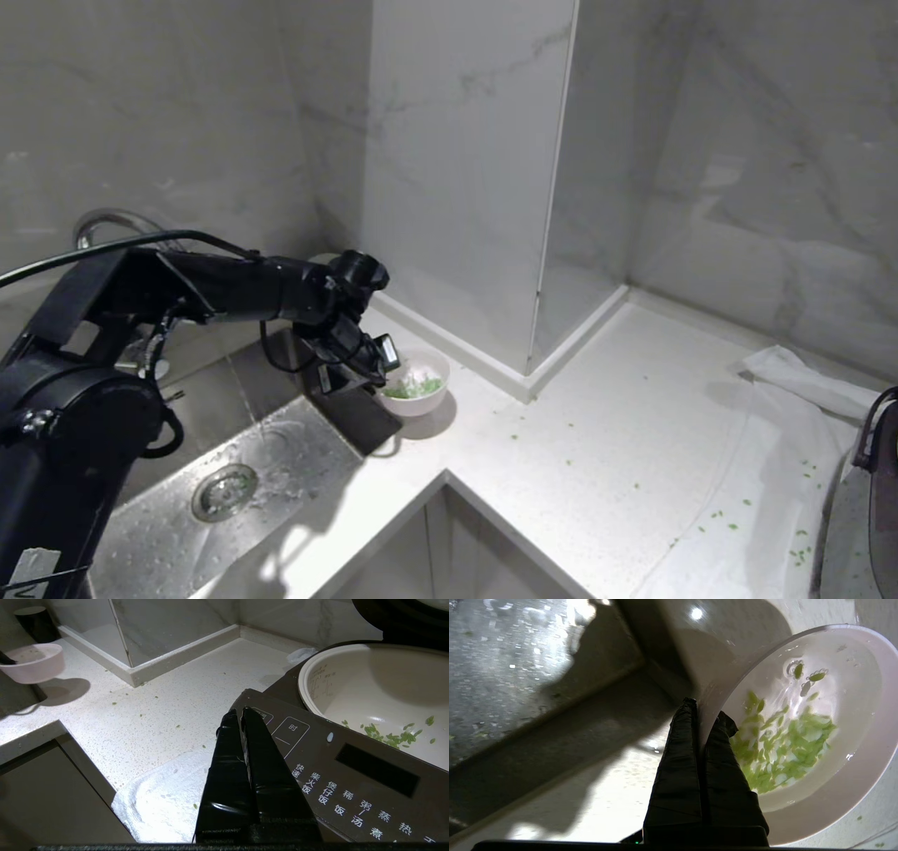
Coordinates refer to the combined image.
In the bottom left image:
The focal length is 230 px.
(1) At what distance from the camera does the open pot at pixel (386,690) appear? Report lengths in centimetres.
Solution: 34.0
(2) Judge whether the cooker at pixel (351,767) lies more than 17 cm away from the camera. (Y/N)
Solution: N
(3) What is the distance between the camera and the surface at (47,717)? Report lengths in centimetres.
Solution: 48.9
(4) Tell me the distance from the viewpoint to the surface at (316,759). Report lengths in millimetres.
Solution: 143
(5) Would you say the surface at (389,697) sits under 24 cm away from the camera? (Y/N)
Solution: N
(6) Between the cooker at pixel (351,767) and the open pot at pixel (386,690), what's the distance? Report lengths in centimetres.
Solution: 27.7
